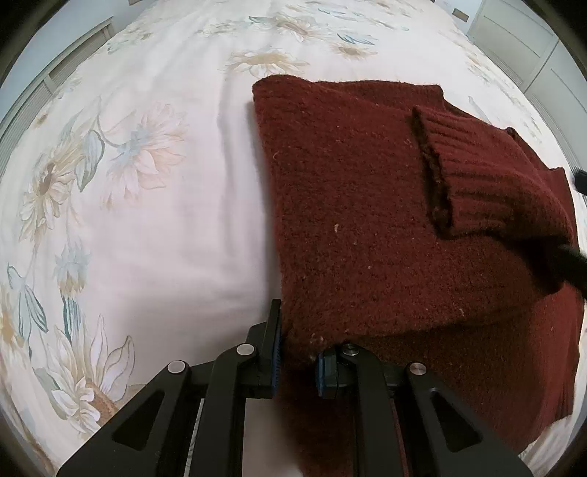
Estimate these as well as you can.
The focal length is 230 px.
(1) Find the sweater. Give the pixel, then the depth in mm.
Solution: (367, 206), 107mm
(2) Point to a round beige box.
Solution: I can't see the round beige box here.
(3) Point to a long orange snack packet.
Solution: There isn't a long orange snack packet in this view.
